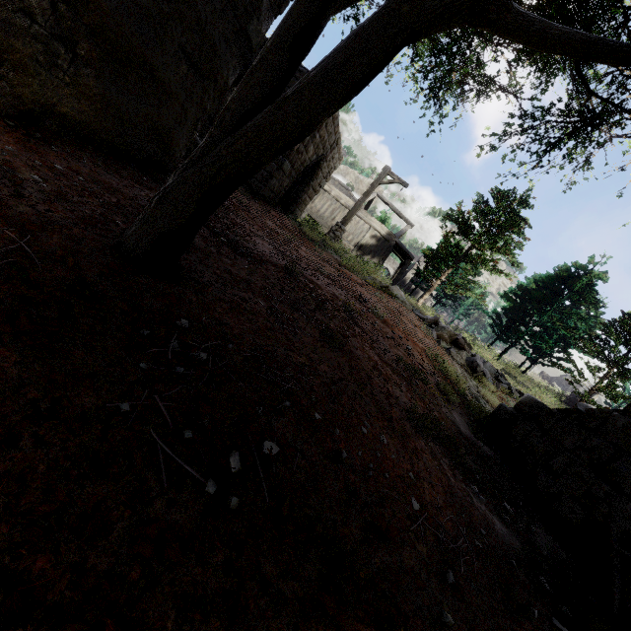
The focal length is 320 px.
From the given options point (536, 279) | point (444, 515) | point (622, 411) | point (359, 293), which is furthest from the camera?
point (536, 279)

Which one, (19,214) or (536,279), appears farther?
(536,279)

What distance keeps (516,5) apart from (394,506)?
165 inches

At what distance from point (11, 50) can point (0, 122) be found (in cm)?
86

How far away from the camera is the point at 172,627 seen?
4.21 feet

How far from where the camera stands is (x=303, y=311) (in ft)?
15.6

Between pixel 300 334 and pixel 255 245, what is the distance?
3.24m

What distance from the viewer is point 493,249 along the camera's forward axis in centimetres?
2098

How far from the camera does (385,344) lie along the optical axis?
6.30 meters

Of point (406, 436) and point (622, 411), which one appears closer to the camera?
point (406, 436)

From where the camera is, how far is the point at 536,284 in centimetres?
2627

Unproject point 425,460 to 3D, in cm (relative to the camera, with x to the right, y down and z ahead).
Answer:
(124, 164, 355)

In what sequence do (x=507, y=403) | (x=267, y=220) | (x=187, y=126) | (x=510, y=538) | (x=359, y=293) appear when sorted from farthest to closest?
(x=507, y=403)
(x=267, y=220)
(x=359, y=293)
(x=187, y=126)
(x=510, y=538)

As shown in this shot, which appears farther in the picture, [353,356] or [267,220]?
[267,220]

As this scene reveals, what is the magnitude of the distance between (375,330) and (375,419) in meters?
3.20

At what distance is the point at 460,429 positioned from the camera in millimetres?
5426

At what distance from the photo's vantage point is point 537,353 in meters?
37.7

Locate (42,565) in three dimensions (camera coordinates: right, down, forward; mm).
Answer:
(-1018, 934, 1179)

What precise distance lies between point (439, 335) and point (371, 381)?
8140mm

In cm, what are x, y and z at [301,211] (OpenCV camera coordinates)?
(-79, -576, 1747)

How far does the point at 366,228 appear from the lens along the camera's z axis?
91.1 ft

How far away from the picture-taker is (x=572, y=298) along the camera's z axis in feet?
82.0

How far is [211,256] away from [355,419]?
3.13m
